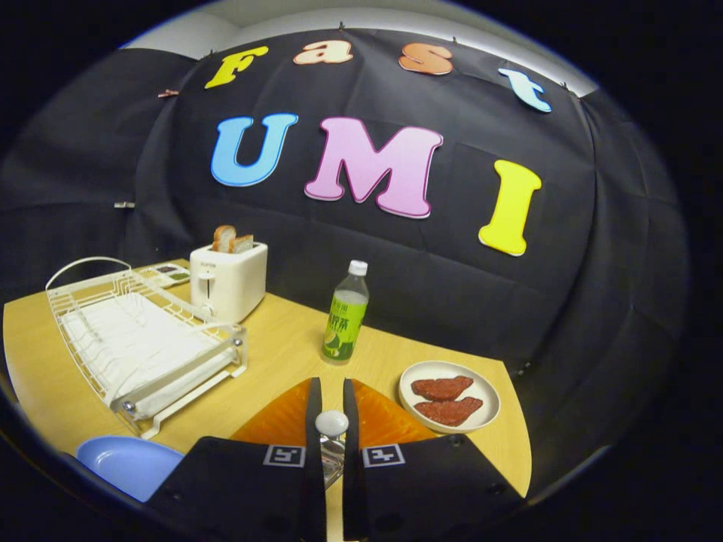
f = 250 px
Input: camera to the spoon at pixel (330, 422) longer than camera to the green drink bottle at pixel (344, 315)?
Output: No
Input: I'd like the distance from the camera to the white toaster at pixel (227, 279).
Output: 0.411 meters
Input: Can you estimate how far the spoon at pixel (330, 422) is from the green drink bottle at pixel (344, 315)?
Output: 0.312 meters
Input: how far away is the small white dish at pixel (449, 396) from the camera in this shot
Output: 0.349 meters
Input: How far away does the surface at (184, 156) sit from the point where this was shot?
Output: 0.679 meters
